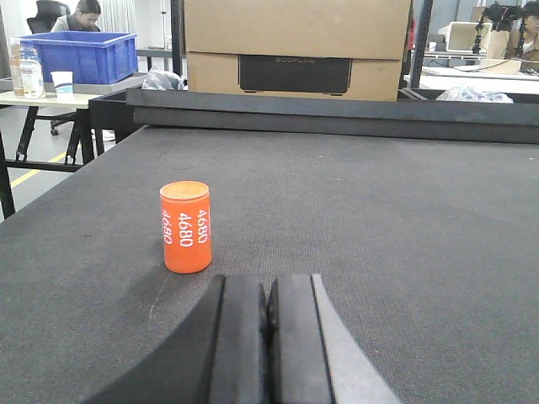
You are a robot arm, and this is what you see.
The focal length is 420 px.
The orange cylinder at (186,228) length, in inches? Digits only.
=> 3.5
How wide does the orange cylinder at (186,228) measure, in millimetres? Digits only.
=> 44
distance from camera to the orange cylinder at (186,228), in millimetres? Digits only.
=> 386
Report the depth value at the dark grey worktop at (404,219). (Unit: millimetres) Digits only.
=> 538
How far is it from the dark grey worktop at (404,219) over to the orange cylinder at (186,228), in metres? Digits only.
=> 0.294
